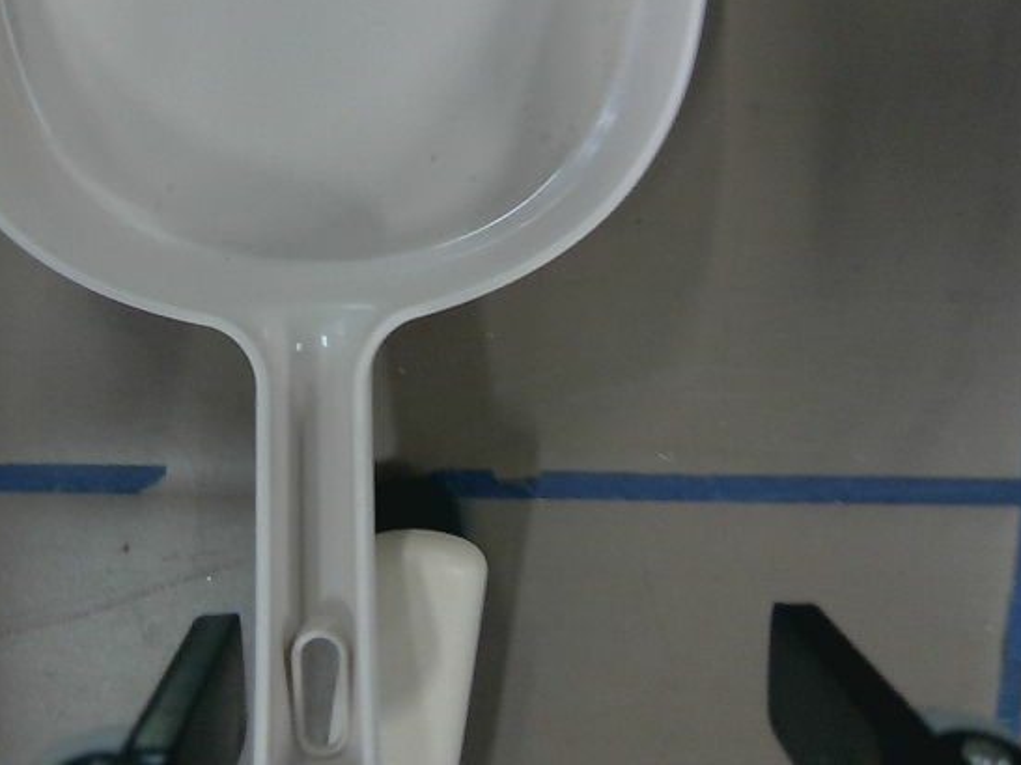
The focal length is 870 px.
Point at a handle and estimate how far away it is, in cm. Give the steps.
Pixel: (316, 624)
Edges: (256, 536), (372, 536)
Apparent size = 372 - 256 = 116 px
True size ≈ 3.1 cm
Depth = focal length * true size / apparent size = 870 * 3.1 / 116 = 23.2 cm
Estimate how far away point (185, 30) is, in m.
0.292
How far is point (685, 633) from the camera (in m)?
0.317
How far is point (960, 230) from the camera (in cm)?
30.5
